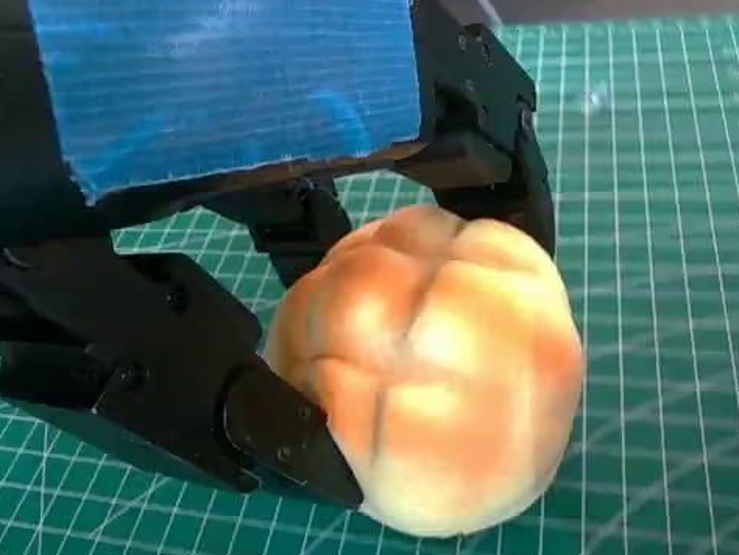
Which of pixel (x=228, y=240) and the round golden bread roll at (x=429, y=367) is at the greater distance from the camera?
pixel (x=228, y=240)
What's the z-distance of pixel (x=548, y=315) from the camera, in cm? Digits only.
12.2
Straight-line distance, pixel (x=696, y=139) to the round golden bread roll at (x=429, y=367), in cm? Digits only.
15.1
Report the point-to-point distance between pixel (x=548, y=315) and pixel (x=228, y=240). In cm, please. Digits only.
13.7
